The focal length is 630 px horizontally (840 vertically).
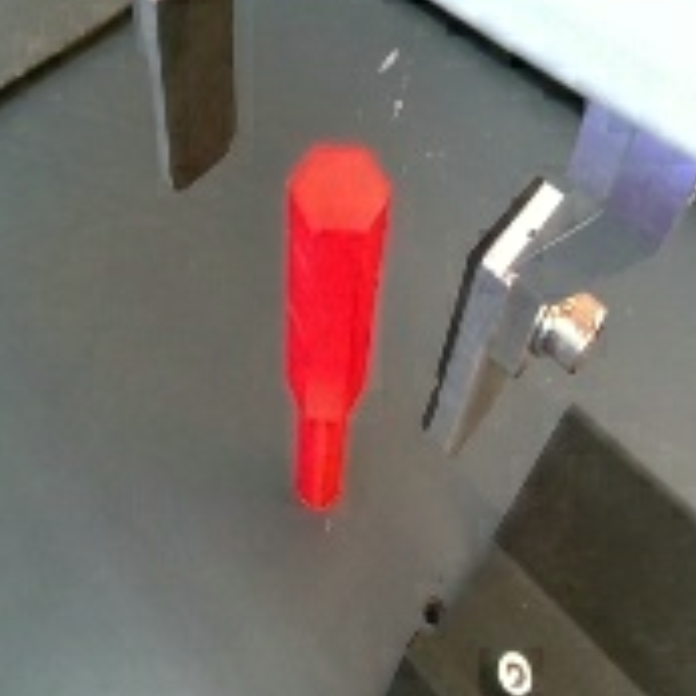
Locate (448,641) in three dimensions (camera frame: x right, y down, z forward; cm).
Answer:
(3.0, 6.6, 18.9)

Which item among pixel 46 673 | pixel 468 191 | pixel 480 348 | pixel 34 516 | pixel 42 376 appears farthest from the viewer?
pixel 468 191

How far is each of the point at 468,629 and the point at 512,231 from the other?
0.107 m

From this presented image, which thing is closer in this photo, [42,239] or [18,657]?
[18,657]

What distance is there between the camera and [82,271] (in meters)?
0.251

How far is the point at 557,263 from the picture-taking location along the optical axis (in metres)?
0.114

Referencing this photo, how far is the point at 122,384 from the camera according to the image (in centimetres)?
22.8

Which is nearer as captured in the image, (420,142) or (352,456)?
(352,456)

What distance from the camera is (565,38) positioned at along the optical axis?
0.073 m

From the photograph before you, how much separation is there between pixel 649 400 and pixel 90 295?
21.8 centimetres

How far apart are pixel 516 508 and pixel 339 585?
5.8 centimetres

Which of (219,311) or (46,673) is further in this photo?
(219,311)

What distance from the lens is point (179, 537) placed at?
0.663 ft

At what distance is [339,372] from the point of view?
0.534 ft

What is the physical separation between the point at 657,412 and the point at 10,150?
28.7cm

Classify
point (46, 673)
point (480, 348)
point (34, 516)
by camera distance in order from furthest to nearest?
point (34, 516), point (46, 673), point (480, 348)

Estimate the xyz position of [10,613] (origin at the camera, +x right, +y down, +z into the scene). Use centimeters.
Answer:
(-10.6, 6.3, 18.4)

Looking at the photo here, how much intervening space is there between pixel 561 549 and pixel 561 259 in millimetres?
106

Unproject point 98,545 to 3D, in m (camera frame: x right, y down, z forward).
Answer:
(-0.082, 0.049, 0.198)

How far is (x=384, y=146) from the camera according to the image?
11.95 inches

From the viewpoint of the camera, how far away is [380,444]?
227 millimetres

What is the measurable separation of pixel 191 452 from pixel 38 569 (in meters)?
0.058

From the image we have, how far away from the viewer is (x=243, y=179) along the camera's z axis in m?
0.285
